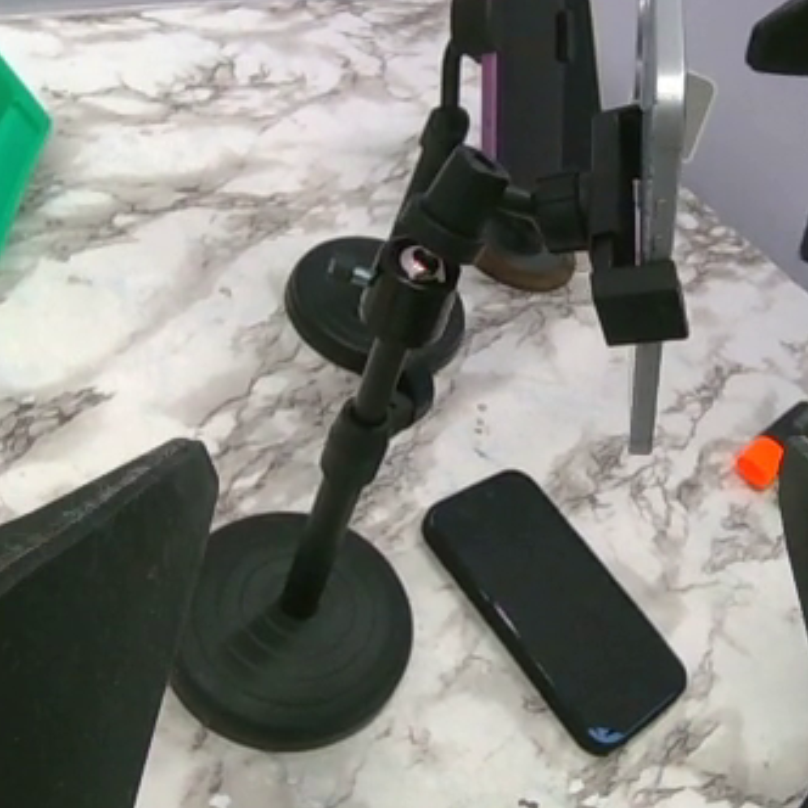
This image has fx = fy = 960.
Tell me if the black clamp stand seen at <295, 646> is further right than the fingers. Nope.
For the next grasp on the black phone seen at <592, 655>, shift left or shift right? Right.
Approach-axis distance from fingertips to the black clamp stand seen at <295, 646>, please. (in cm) 8.1 centimetres.
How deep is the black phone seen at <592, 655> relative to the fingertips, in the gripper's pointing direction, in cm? 10.2 centimetres.
